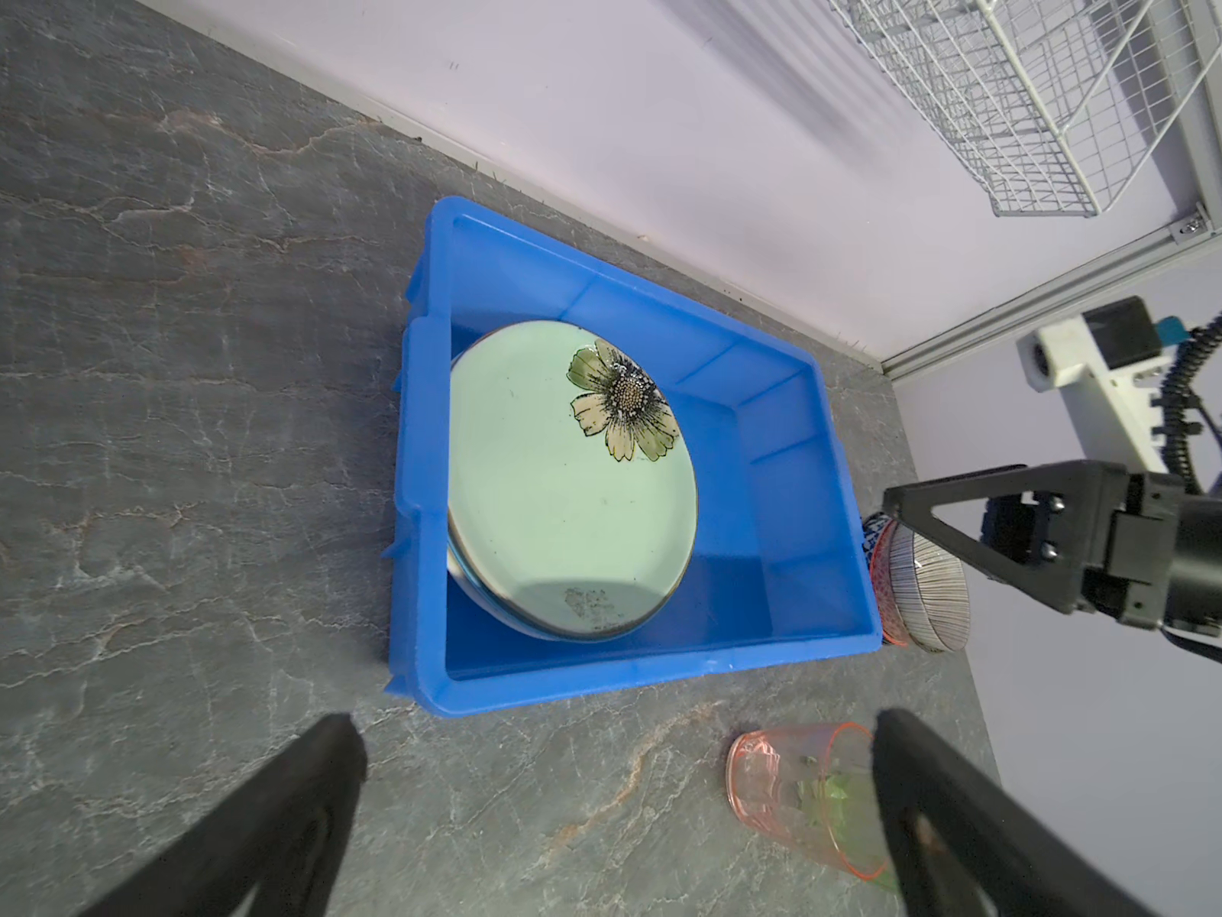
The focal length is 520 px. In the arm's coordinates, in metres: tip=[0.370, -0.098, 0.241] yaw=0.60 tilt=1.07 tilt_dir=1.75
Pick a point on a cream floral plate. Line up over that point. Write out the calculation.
Cream floral plate: pixel (574, 498)
Where the gripper would land: (332, 737)
Offset right in the image ≈ 0.113 m
Offset up in the image ≈ 0.132 m
Image right, in the arm's axes = (cos(yaw), sin(yaw)) = (cos(0.60), sin(0.60)) = (0.825, 0.565)
Image up, in the arm's axes = (-sin(yaw), cos(yaw)) = (-0.565, 0.825)
Move = offset right × image right + offset up × image up = 0.113 × (0.825, 0.565) + 0.132 × (-0.565, 0.825) = (0.019, 0.173) m
Target = tip + move = (0.370, -0.098) + (0.019, 0.173) = (0.389, 0.075) m
Distance to move = √(0.019² + 0.173²) = 0.174 m
Lined up already (within 0.02 m)? 0.174 ≥ 0.02, so no
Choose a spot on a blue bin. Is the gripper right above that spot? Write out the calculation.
Blue bin: pixel (773, 600)
Where the gripper would land: (332, 737)
Offset right in the image ≈ 0.349 m
Offset up in the image ≈ 0.099 m
Image right, in the arm's axes = (cos(yaw), sin(yaw)) = (cos(0.60), sin(0.60)) = (0.825, 0.565)
Image up, in the arm's axes = (-sin(yaw), cos(yaw)) = (-0.565, 0.825)
Move = offset right × image right + offset up × image up = 0.349 × (0.825, 0.565) + 0.099 × (-0.565, 0.825) = (0.232, 0.279) m
Target = tip + move = (0.370, -0.098) + (0.232, 0.279) = (0.602, 0.181) m
Distance to move = √(0.232² + 0.279²) = 0.363 m
Lined up (within 0.02 m)? 0.363 ≥ 0.02, so no
